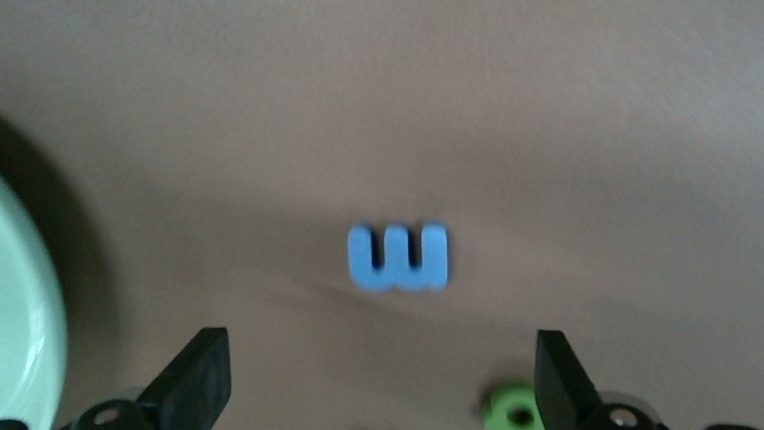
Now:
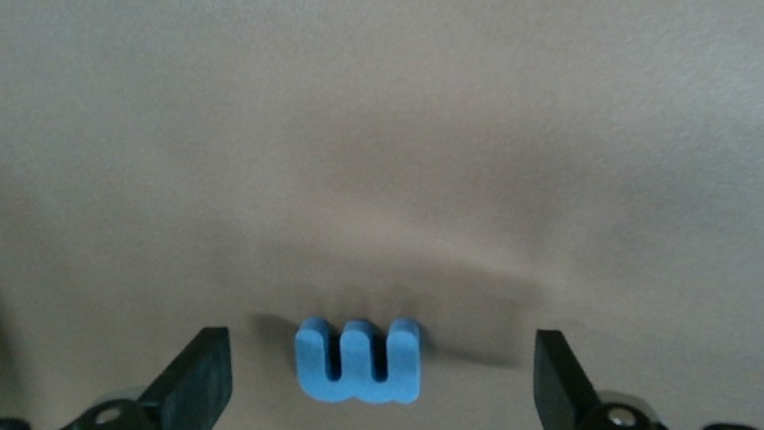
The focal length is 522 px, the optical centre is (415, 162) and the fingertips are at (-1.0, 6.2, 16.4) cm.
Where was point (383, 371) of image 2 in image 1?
[418, 262]
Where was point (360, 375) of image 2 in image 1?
[400, 267]
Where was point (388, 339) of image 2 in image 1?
[422, 235]
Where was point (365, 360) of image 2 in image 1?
[404, 254]
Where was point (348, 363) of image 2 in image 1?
[390, 257]
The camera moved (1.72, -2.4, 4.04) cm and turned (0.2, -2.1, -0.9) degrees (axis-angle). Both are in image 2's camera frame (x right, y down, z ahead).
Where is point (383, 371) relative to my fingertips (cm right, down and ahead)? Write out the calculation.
Match in image 1: (418, 262)
Lens distortion: small
With the camera's turn undone = (418, 262) rotated by (-0.2, 2.1, 0.9) degrees = (436, 264)
Shift in y = 264 - 371 = -107 px
Pixels from centre = 264 - 162 = 102 px
Depth = (focal length · move down - pixels from centre · move ahead) / shift = (522 · (-2.4) - 102 · 4.04) / (-107) = (-1252.8 - 412.08) / (-107) = -1664.88 / (-107) = 15.6 cm
Right of the camera = (x - centre x) · depth / focal length = (383 - 415) · 15.6 / 522 = -1.0 cm
Down from the camera = (y - centre y) · depth / focal length = (371 - 162) · 15.6 / 522 = 6.2 cm
From the fingertips = (right, down, depth) - fingertips = (-1.0, 6.2, 15.6) - (-1.0, 6.2, 16.4) = (0.0, 0.0, -0.8) cm
Between the fingers? yes
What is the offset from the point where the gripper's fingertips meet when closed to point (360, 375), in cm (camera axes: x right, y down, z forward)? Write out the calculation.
Match in image 1: (400, 267)
Lens distortion: small
With the camera's turn undone = (400, 267) rotated by (-0.2, 2.1, 0.9) degrees = (417, 269)
Shift in y = 269 - 375 = -106 px
Pixels from centre = 269 - 162 = 107 px
Depth = (focal length · move down - pixels from centre · move ahead) / shift = (522 · (-2.4) - 107 · 4.04) / (-106) = (-1252.8 - 432.28) / (-106) = -1685.08 / (-106) = 15.9 cm
Right of the camera = (x - centre x) · depth / focal length = (360 - 415) · 15.9 / 522 = -1.7 cm
Down from the camera = (y - centre y) · depth / focal length = (375 - 162) · 15.9 / 522 = 6.5 cm
From the fingertips = (right, down, depth) - fingertips = (-1.7, 6.5, 15.9) - (-1.0, 6.2, 16.4) = (-0.7, 0.3, -0.5) cm
Between the fingers? yes
